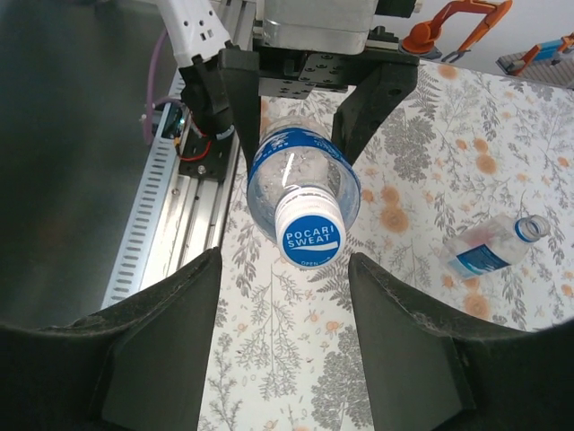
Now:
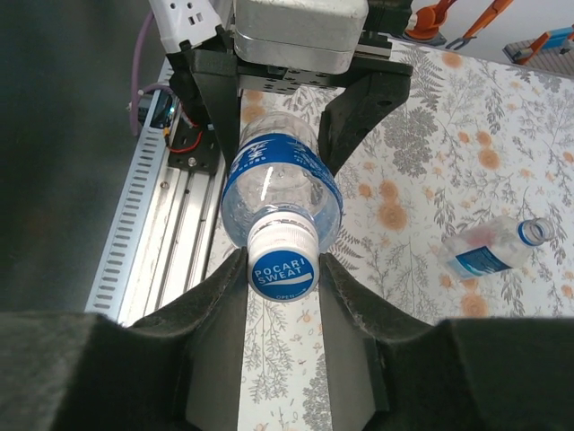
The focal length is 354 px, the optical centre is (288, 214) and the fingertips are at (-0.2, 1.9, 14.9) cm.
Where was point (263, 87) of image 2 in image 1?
[278, 91]
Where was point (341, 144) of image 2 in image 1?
[355, 137]
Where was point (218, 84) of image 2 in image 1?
[242, 80]
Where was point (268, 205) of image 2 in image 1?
[292, 184]
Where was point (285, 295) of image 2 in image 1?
[310, 262]
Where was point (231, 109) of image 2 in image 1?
[253, 106]
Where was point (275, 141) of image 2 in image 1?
[295, 132]
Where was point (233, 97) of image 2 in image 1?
[255, 94]
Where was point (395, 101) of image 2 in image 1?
[404, 90]
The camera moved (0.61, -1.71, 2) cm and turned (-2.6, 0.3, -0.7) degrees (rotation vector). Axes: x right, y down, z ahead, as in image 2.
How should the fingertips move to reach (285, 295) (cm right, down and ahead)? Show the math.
In image 1: (310, 262)
Lens distortion: small
Corrected for the turn = (310, 262) rotated by (2.6, -0.3, 0.7) degrees = (308, 246)
Parallax in y = 246 − 295 = -49 px
Pixels from centre = 246 − 214 = 32 px
Depth = (focal length × move down − pixels from centre × move ahead) ÷ parallax = (354 × (-1.71) − 32 × 2) ÷ (-49) = (-605.34 − 64) ÷ (-49) = -669.34 ÷ (-49) = 13.7 cm
Right of the camera = (x − centre x) × depth ÷ focal length = (285 − 288) × 13.7 ÷ 354 = -0.1 cm
Down from the camera = (y − centre y) × depth ÷ focal length = (295 − 214) × 13.7 ÷ 354 = 3.1 cm
From the fingertips = (right, down, depth) − fingertips = (-0.1, 3.1, 13.7) − (-0.2, 1.9, 14.9) = (0.1, 1.2, -1.2) cm
Would the fingertips close on that exact spot? yes
